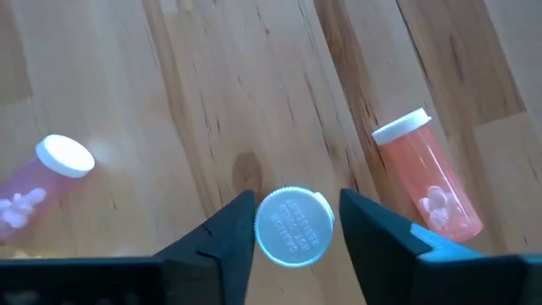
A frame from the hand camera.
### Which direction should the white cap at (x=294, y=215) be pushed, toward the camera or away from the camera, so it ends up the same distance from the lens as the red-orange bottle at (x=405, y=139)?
away from the camera

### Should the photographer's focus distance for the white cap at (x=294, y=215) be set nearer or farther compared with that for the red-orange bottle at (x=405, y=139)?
nearer

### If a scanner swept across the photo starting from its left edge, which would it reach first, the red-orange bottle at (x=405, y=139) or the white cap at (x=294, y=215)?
the white cap

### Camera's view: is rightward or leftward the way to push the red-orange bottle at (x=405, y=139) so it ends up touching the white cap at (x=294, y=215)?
leftward

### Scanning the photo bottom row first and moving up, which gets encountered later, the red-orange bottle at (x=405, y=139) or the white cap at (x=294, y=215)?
the red-orange bottle

